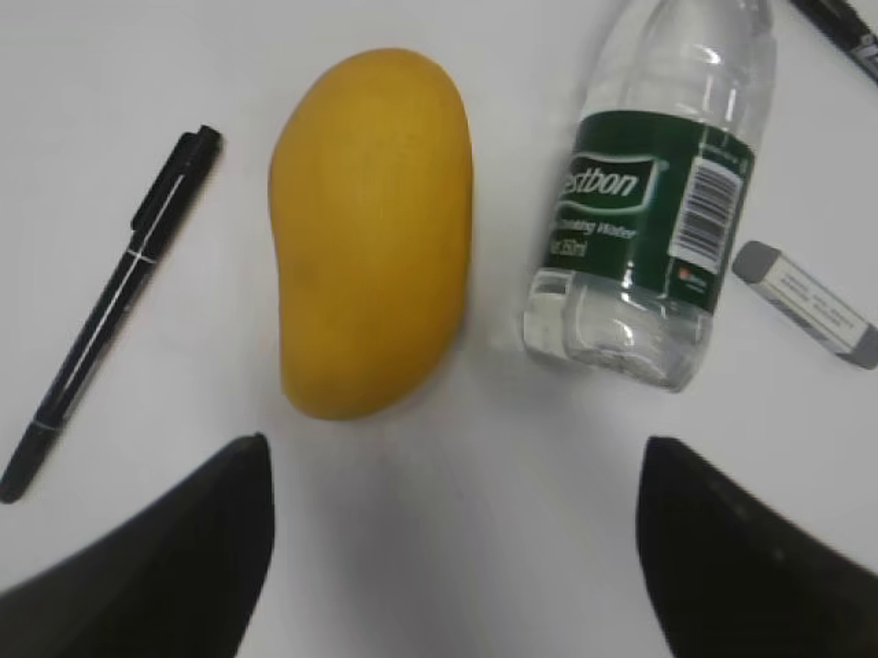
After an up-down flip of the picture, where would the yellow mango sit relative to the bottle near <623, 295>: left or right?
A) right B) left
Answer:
B)
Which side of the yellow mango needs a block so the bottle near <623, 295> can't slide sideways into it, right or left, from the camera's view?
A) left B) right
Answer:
B)
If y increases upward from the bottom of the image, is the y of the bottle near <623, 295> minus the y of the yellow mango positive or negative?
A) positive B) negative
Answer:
B)
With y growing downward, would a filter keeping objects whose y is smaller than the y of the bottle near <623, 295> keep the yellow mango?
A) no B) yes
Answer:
B)
